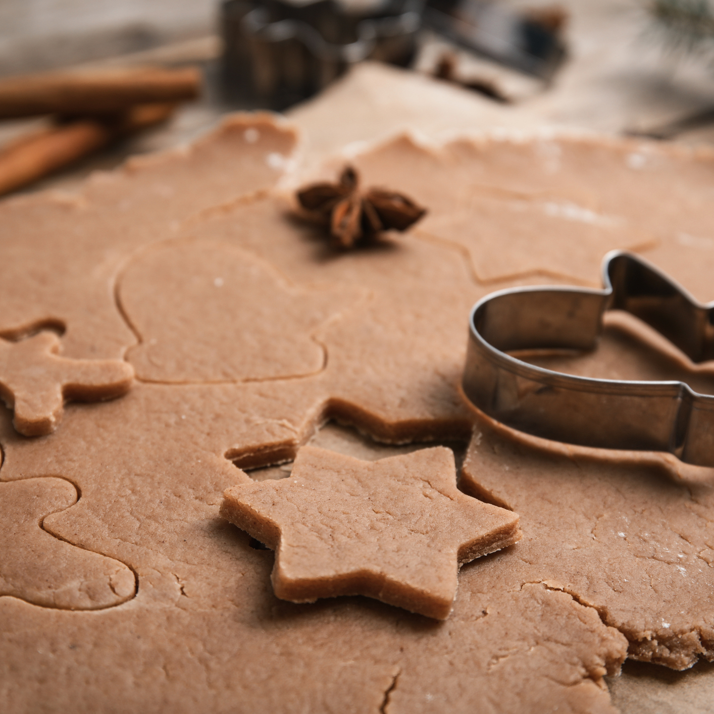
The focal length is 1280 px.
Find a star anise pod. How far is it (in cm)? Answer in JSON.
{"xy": [357, 209], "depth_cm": 34.6}
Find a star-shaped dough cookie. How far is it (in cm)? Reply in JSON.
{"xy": [370, 528], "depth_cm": 25.3}
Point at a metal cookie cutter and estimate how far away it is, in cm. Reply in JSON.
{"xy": [611, 396], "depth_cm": 27.2}
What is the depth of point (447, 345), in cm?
31.0
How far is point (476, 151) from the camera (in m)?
0.40
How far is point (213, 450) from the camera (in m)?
0.28
